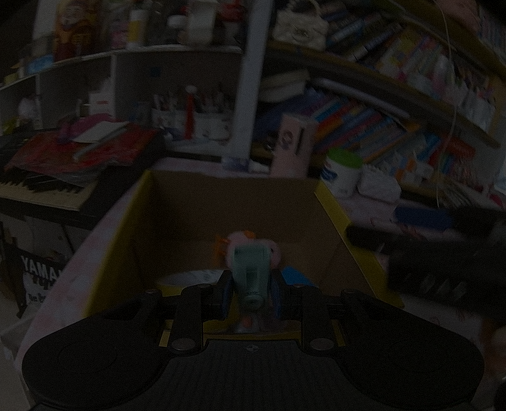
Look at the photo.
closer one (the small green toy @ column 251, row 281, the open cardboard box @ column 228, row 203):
The small green toy.
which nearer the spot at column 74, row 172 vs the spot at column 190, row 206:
The spot at column 190, row 206.
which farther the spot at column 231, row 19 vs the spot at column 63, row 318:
The spot at column 231, row 19.
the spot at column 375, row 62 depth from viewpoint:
48.6 centimeters.
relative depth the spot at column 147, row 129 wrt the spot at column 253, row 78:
8.0 centimeters.
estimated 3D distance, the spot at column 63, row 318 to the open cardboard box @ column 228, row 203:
27.2 centimeters.
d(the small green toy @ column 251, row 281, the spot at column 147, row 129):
57.9 centimeters.
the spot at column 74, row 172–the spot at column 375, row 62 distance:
78.6 centimeters.
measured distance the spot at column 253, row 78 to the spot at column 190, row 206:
35.4 centimeters.
